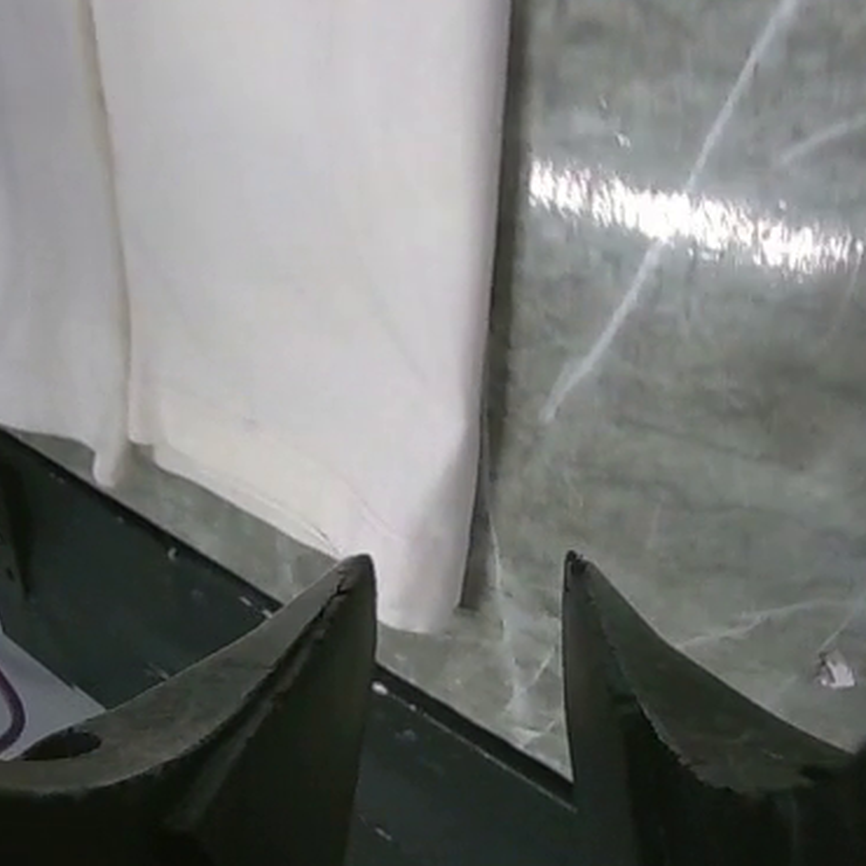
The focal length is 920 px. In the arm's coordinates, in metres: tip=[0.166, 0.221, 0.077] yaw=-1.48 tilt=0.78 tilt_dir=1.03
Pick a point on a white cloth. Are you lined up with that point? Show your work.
White cloth: at (216, 120)
Spot straight below the gripper: (662, 452)
Error right in the picture ≈ -0.134 m
Error up in the picture ≈ 0.059 m
Picture right, in the arm's axes = (cos(yaw), sin(yaw)) = (cos(-1.48), sin(-1.48)) = (0.091, -0.996)
Picture up, in the arm's axes = (-sin(yaw), cos(yaw)) = (0.996, 0.091)
Move = error right × picture right + error up × picture up = -0.134 × (0.091, -0.996) + 0.059 × (0.996, 0.091) = (0.047, 0.139) m
Goal = tip + move = (0.166, 0.221) + (0.047, 0.139) = (0.213, 0.360) m
Length of the move = √(0.047² + 0.139²) = 0.147 m
Lined up (within 0.02 m)? 0.147 ≥ 0.02, so no
